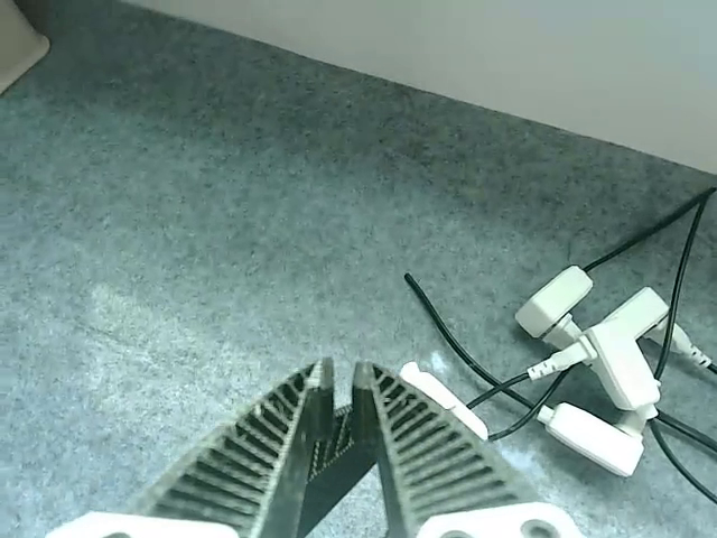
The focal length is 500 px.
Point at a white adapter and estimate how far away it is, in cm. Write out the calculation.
Pixel: (613, 448)
Opposite edges: (581, 453), (597, 418)
Size in the image = √((597 - 581)² + (453 - 418)²) = 38 px
Actual size ≈ 2.1 cm
Distance = focal length × actual size / size in the image = 500 × 2.1 / 38 = 27.6 cm
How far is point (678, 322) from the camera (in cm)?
33.7
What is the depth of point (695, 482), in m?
0.29
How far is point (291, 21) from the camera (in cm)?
43.0
